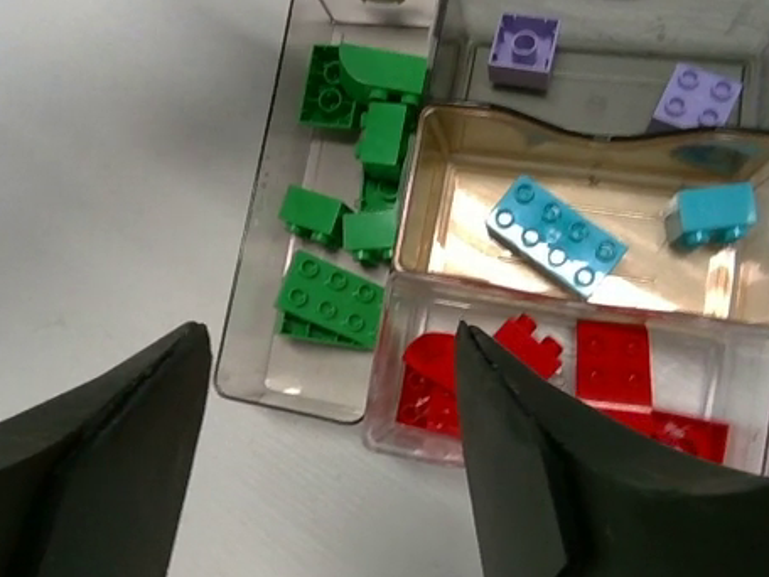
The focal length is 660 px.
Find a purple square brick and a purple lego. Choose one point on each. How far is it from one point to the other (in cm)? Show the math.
Purple square brick: pixel (699, 97), depth: about 31.7 cm
Purple lego: pixel (521, 53), depth: about 33.7 cm
Difference in the image plane: about 8.5 cm
Depth difference = 33.7 - 31.7 = 2.0 cm
Straight-line distance = sqrt(difference in the image plane^2 + depth difference^2) = sqrt(8.5^2 + 2.0^2) = 8.7 cm
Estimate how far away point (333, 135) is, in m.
0.385
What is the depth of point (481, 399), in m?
0.124
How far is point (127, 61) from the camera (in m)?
0.428
